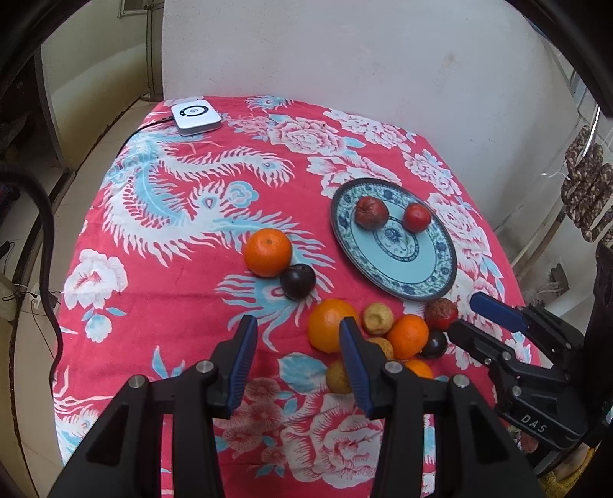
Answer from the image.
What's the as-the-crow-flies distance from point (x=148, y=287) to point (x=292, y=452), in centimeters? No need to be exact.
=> about 15 centimeters
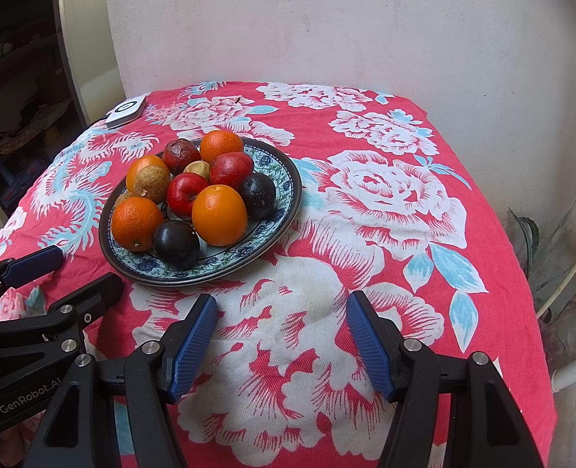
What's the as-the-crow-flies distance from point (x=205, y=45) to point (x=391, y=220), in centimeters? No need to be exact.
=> about 41 centimeters
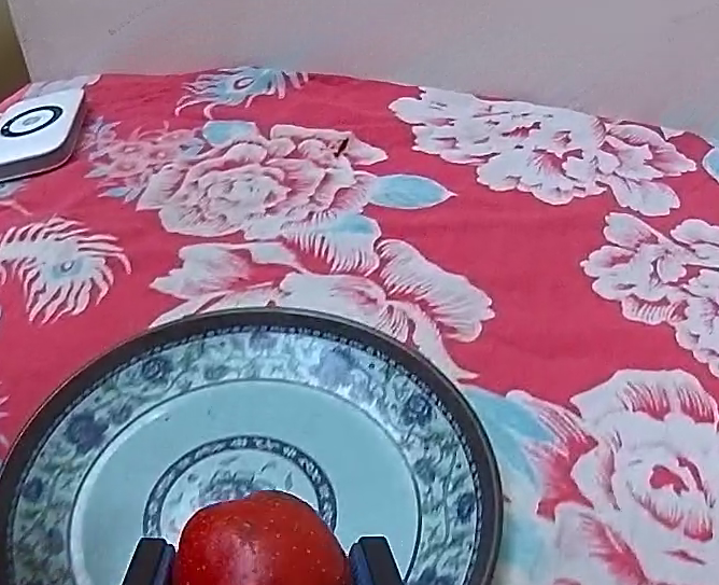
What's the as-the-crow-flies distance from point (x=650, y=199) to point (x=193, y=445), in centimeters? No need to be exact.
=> about 26 centimeters
